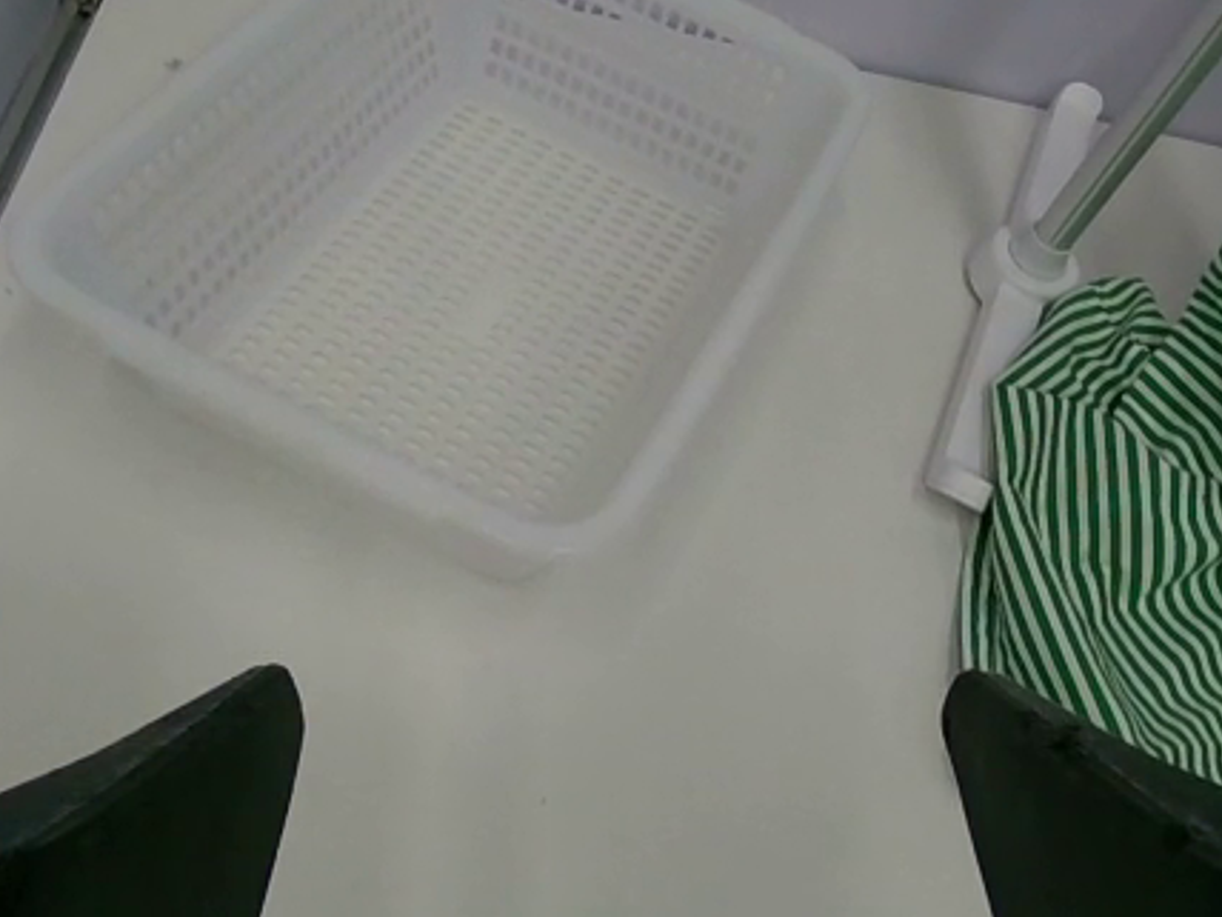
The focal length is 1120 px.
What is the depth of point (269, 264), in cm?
54.4
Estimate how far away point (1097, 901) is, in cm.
10.3
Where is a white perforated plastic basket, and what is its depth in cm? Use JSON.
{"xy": [461, 224], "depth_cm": 59.3}
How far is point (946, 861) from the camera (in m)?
0.475
